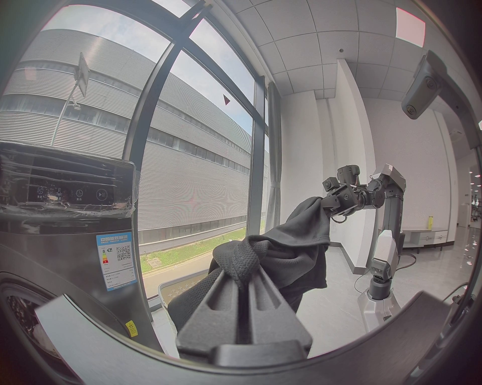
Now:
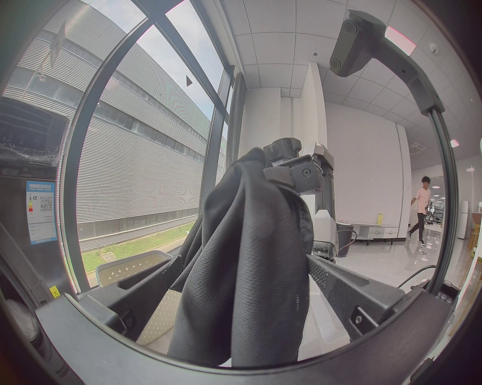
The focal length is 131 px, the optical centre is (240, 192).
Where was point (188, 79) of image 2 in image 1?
[226, 98]
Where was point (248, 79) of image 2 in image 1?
[280, 87]
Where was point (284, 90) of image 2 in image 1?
[317, 92]
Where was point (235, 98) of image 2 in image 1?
[272, 109]
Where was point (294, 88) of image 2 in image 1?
[327, 88]
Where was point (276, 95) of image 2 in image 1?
[311, 98]
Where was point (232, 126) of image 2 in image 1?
[272, 137]
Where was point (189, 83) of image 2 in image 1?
[227, 101]
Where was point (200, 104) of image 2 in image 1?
[237, 119]
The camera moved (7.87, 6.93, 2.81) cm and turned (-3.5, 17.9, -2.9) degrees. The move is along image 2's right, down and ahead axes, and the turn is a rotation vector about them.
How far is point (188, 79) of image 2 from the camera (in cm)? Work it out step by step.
Same point in image 1: (226, 98)
Lens distortion: too large to triangulate
Depth ≈ 106.2 cm
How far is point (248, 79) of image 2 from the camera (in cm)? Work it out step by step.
Same point in image 1: (280, 87)
Lens distortion: too large to triangulate
Depth ≈ 210.7 cm
